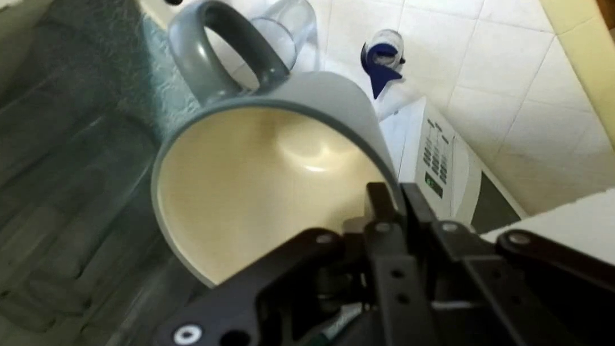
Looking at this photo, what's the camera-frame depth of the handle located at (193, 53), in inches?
About 6.1 in.
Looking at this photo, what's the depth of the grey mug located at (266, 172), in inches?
About 8.9 in.
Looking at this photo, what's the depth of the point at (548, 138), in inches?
About 26.6 in.
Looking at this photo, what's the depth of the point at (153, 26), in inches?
About 12.8 in.
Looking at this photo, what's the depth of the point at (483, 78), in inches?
About 25.2 in.
